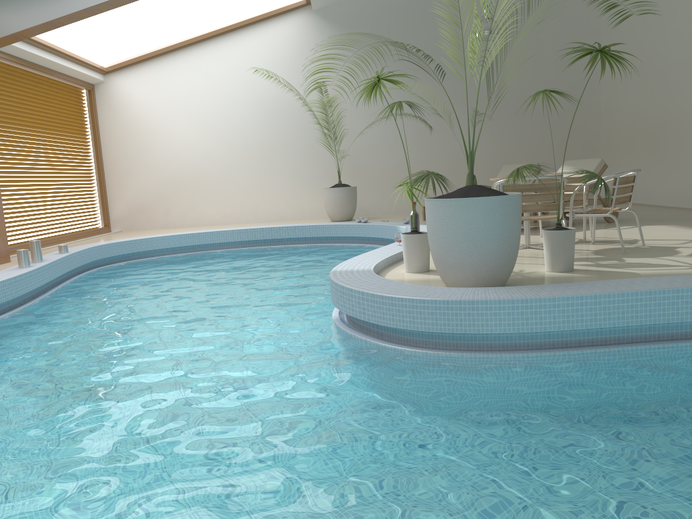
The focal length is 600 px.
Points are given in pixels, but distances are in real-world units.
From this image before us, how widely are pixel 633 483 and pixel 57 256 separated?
7144 millimetres

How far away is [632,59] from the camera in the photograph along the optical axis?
10.7 metres

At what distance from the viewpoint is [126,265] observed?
29.2ft

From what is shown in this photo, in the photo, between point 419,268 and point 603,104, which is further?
point 603,104

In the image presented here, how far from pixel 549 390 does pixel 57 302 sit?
5127 millimetres

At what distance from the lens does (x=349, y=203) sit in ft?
37.0

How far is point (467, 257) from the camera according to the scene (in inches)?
155

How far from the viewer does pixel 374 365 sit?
345cm

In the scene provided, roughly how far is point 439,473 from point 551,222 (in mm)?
7012

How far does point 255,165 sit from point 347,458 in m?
10.5

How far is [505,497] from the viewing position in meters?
1.99

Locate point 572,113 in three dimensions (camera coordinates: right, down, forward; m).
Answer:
(4.59, -2.95, 12.16)

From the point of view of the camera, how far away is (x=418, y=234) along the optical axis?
4.92m

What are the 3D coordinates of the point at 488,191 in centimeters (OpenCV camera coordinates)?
(96, -46, 405)

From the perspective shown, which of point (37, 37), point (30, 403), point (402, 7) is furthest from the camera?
point (402, 7)

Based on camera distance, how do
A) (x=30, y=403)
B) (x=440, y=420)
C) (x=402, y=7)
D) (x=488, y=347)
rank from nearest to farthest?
1. (x=440, y=420)
2. (x=30, y=403)
3. (x=488, y=347)
4. (x=402, y=7)

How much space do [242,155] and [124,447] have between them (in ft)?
33.6

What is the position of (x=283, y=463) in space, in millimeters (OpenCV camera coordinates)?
(-243, 792, 2330)

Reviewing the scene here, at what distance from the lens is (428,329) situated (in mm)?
3606

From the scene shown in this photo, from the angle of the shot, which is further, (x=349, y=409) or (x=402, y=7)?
(x=402, y=7)

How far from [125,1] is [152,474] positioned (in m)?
6.72

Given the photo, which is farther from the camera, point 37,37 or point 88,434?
point 37,37

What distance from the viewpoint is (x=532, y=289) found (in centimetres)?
364
